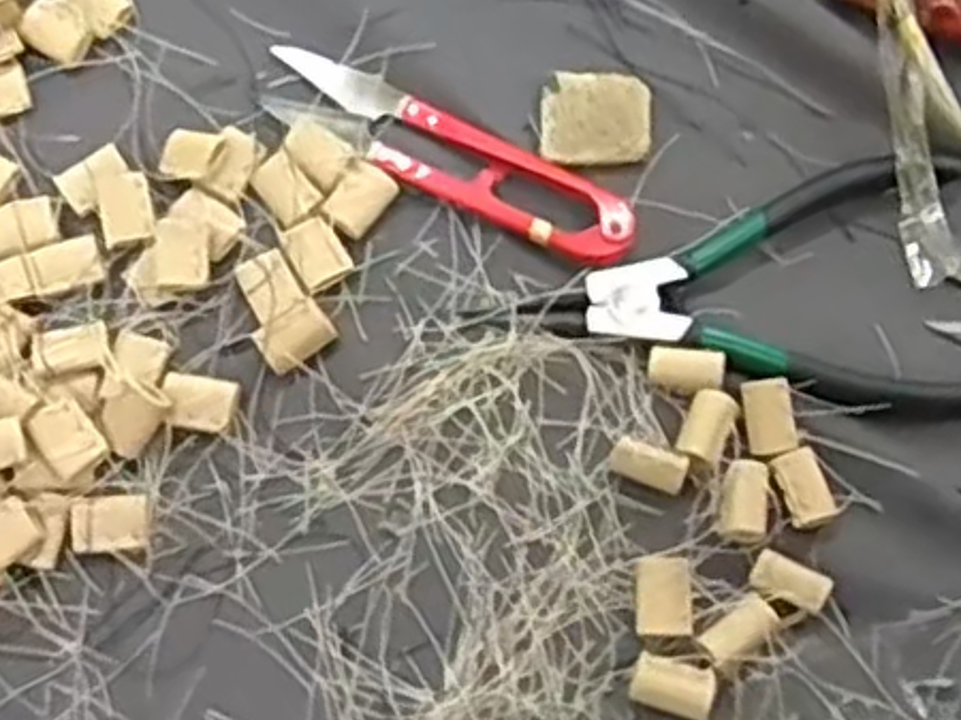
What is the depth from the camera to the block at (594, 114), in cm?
36.7
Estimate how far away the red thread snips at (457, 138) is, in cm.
35.9
